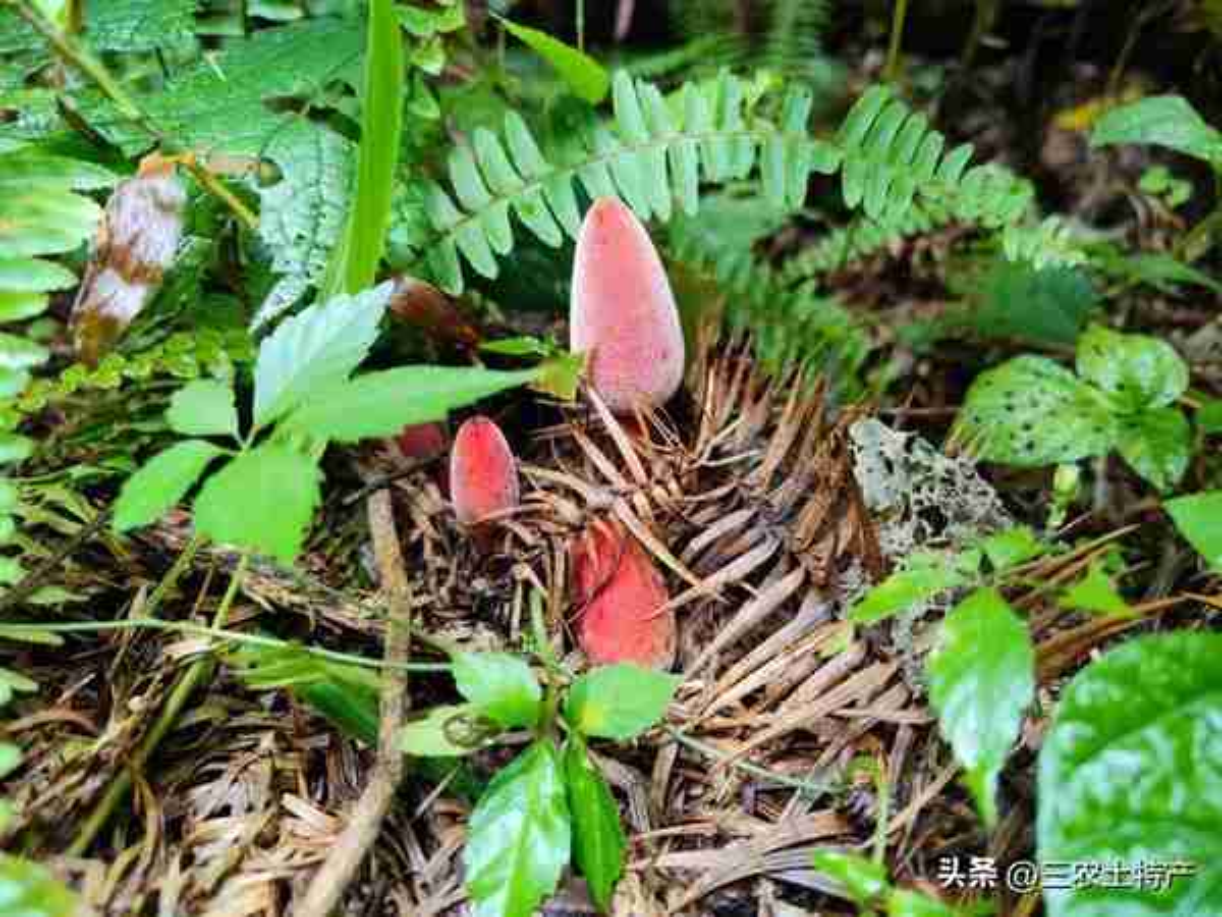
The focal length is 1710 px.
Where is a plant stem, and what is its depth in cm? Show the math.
Location: (161, 722)
Edges: (84, 852), (247, 555)
Size in pixels = sqrt((247 - 84)**2 + (852 - 555)**2) = 339 px
Actual size ~ 9.4 cm
Depth = focal length * actual size / size in pixels = 1710 * 9.4 / 339 = 47.4 cm
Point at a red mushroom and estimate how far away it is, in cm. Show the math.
Location: (624, 312)
Edges: (601, 198), (642, 408)
Size in pixels = sqrt((642 - 601)**2 + (408 - 198)**2) = 214 px
Actual size ~ 6.5 cm
Depth = focal length * actual size / size in pixels = 1710 * 6.5 / 214 = 51.9 cm
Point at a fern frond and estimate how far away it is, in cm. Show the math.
Location: (607, 166)
Edges: (396, 231), (807, 117)
Size in pixels = sqrt((807 - 396)**2 + (231 - 117)**2) = 427 px
Actual size ~ 14.3 cm
Depth = focal length * actual size / size in pixels = 1710 * 14.3 / 427 = 57.3 cm
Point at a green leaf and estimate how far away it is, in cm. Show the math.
Location: (398, 400)
Edges: (288, 422), (536, 371)
Size in pixels = sqrt((536 - 288)**2 + (422 - 371)**2) = 253 px
Actual size ~ 6.3 cm
Depth = focal length * actual size / size in pixels = 1710 * 6.3 / 253 = 42.6 cm
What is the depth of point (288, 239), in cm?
52.6
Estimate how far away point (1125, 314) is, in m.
0.72
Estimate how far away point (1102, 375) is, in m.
0.59
